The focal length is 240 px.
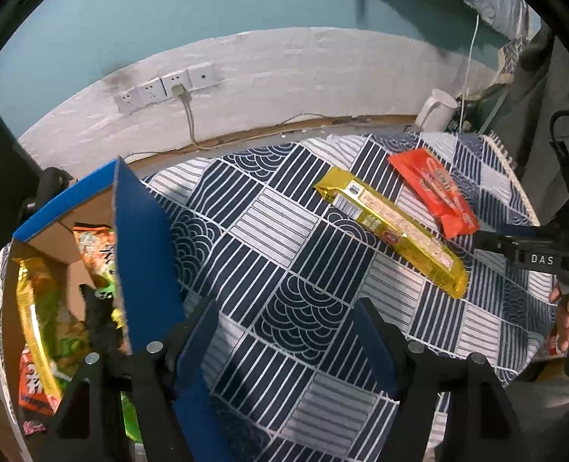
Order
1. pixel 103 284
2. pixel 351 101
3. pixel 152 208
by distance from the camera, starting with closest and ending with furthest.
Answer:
pixel 103 284, pixel 152 208, pixel 351 101

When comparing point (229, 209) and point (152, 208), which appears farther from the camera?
point (229, 209)

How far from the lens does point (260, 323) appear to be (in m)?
0.202

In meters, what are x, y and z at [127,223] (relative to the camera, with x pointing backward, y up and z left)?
(-0.148, 0.007, 0.118)

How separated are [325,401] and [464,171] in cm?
40.6

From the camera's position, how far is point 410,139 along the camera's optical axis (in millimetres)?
310

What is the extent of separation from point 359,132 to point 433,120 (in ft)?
1.033

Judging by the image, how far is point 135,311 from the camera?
0.386 ft

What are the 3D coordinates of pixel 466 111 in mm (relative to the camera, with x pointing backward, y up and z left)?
(-791, 609, -906)

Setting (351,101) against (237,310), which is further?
(351,101)

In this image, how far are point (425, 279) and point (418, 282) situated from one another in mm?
13

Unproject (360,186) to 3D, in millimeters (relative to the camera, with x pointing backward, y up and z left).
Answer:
(-248, 49, -85)

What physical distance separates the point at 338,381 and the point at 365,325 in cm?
13.5

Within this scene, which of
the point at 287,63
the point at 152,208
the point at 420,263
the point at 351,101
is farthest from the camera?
the point at 351,101

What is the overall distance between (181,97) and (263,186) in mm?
587

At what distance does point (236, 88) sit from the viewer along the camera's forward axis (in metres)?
0.640

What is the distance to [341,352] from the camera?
0.655 feet

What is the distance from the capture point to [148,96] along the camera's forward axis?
55.6 centimetres

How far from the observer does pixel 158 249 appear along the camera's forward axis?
0.648 ft

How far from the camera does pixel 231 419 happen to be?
15.7 cm

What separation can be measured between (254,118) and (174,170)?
1.925 feet

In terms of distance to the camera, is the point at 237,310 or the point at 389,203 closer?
the point at 237,310

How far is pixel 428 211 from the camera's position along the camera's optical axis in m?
0.281
